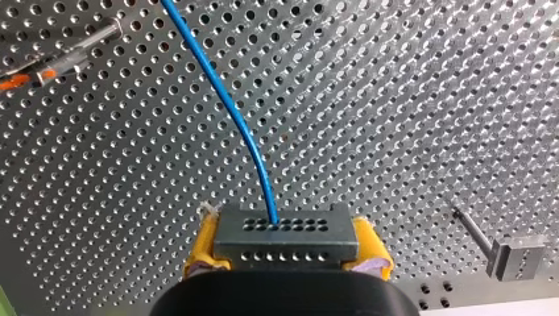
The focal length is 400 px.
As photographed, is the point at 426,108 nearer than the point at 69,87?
No

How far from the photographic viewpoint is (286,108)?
1.281 ft

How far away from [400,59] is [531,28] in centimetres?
12.2

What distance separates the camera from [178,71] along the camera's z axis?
1.206 ft

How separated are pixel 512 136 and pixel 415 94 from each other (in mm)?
121

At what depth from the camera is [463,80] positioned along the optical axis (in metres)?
0.387

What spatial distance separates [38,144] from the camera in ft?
1.302

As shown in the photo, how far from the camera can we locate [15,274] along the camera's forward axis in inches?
18.78

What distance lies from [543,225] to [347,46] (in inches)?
13.11

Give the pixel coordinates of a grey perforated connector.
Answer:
(286, 233)

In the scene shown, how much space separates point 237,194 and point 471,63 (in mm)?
268

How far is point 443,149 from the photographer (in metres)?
0.422

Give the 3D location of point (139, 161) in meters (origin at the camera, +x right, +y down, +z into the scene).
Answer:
(-0.147, -0.008, 0.412)

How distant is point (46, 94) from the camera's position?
14.66 inches

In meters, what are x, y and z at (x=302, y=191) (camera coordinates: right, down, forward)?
(0.024, 0.025, 0.438)

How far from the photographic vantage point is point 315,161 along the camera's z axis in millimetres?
423

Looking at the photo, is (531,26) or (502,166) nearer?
(531,26)

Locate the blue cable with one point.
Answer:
[234,112]
